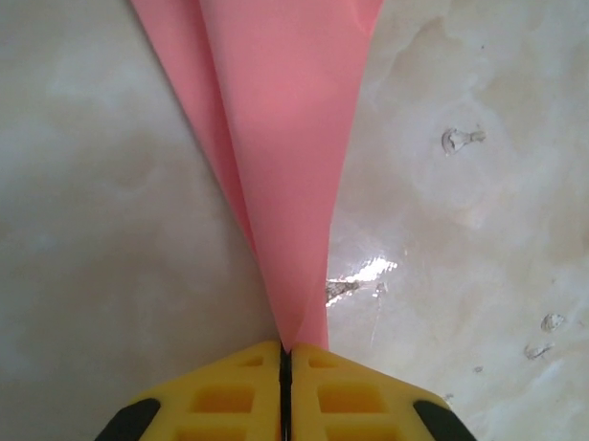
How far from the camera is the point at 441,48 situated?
98 mm

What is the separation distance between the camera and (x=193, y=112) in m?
0.08

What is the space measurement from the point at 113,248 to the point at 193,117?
3.3 centimetres

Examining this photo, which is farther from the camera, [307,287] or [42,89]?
[307,287]

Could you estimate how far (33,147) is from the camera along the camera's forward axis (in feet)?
0.23

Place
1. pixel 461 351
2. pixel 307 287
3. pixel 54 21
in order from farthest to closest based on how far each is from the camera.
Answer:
pixel 461 351 > pixel 307 287 > pixel 54 21

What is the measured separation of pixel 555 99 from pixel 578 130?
0.01 meters

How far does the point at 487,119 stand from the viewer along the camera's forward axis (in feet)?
0.35

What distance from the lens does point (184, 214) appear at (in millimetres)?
83

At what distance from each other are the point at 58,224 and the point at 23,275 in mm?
12

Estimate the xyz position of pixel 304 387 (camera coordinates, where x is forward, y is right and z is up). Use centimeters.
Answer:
(6.8, 0.2, -3.1)

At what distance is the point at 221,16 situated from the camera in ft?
0.25

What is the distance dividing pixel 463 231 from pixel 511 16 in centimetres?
6.0

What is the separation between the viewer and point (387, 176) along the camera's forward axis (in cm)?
9.8

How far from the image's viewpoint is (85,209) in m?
0.08

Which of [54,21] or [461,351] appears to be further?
[461,351]

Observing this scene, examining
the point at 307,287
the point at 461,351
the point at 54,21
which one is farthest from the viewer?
the point at 461,351

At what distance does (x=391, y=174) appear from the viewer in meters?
0.10

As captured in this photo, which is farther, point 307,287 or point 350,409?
point 307,287

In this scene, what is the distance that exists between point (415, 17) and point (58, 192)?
92mm

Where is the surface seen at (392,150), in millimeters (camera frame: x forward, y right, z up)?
(97, 25, 18)

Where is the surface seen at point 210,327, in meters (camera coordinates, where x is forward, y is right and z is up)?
(0.088, -0.020, -0.025)
